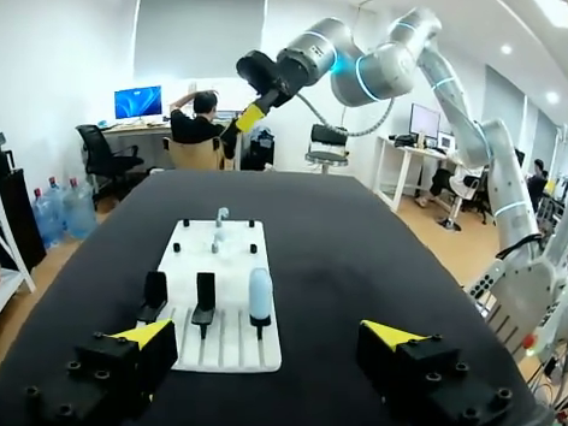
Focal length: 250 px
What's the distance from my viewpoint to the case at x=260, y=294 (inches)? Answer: Approximately 9.4 in.
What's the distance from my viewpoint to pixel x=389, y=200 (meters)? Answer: Somewhere near 2.598 m.
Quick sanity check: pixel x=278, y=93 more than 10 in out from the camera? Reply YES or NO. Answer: YES
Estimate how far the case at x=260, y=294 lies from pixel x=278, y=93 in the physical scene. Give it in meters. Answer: It comes to 0.291 m.
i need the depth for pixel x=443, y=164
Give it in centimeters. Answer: Depth: 253.9 cm.
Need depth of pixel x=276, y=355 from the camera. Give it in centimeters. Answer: About 22.5 cm.
